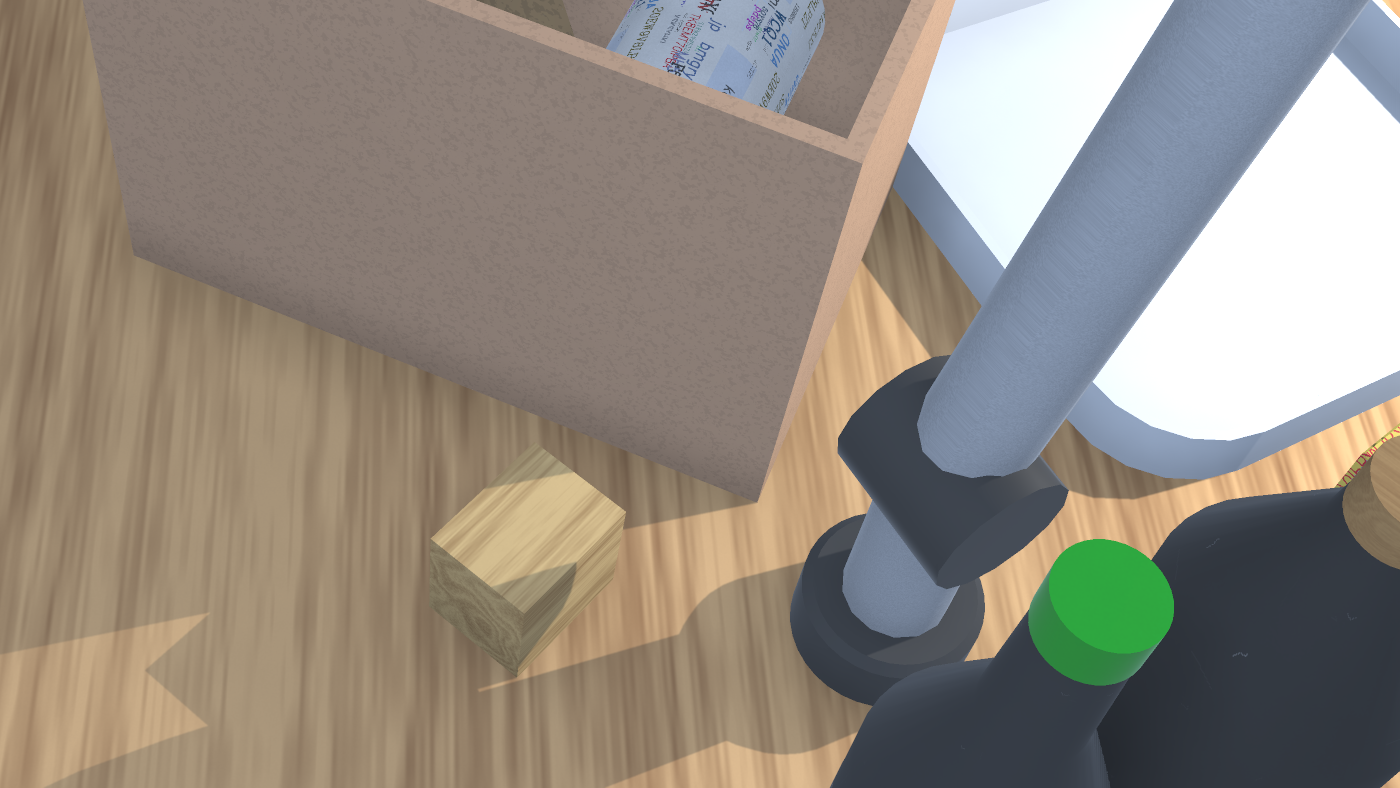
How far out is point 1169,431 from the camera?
30.90 inches

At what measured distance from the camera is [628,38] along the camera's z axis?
72.1 cm

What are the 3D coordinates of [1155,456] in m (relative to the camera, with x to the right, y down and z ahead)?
(0.203, 0.028, 0.801)

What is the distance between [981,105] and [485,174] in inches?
13.59

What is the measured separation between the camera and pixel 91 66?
2.832 ft

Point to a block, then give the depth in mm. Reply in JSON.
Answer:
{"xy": [524, 558], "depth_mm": 682}

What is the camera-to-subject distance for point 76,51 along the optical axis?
0.867 metres

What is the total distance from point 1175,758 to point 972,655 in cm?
24.9

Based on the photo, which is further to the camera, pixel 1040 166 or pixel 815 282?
pixel 1040 166

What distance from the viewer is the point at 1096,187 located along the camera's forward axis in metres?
0.529

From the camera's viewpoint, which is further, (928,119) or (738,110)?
(928,119)

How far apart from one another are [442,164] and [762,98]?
0.134m

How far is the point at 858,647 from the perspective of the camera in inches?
27.66

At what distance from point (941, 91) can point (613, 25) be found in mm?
179

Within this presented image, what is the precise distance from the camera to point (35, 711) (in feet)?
2.232

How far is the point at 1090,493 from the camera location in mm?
801

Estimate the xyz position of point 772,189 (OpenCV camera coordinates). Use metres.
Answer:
(0.025, -0.071, 0.620)
